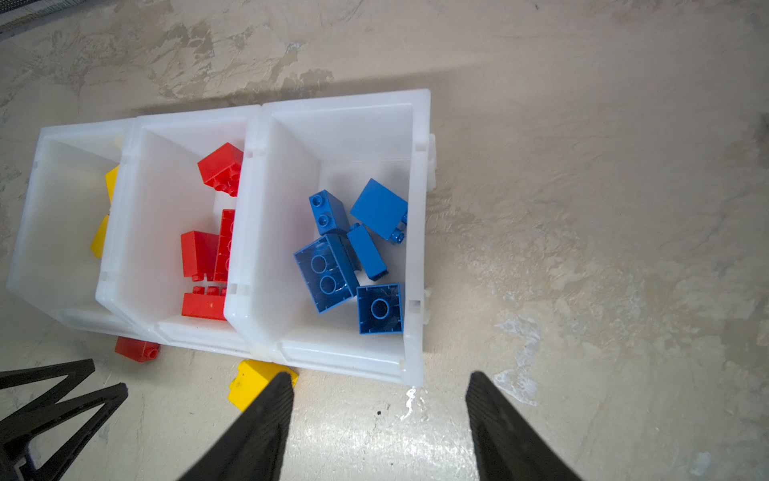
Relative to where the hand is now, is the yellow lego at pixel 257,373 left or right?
left
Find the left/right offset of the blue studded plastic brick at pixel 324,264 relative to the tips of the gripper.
left by 44 millimetres
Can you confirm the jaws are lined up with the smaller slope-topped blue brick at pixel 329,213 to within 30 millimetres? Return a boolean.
false
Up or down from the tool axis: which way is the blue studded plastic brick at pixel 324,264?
down
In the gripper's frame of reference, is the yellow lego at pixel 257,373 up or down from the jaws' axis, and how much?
down by 104 millimetres
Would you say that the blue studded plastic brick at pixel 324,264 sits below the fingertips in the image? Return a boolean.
false
